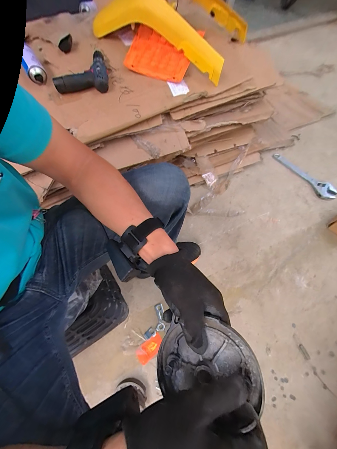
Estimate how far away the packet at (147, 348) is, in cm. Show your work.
Edge pixels: (161, 337), (138, 360)
Actual span parallel to the image plane ≈ 11.0 cm
Span in the image = √((161 - 138)² + (360 - 337)²) = 33 px
Focal length ≈ 180 px
Depth = focal length · actual span / span in the image = 180 · 11.0 / 33 = 60.0 cm
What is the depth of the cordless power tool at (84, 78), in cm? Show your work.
Edge pixels: (52, 79), (108, 79)
Actual span parallel to the image plane ≈ 21.8 cm
Span in the image = 108 - 52 = 56 px
Depth = focal length · actual span / span in the image = 180 · 21.8 / 56 = 70.1 cm
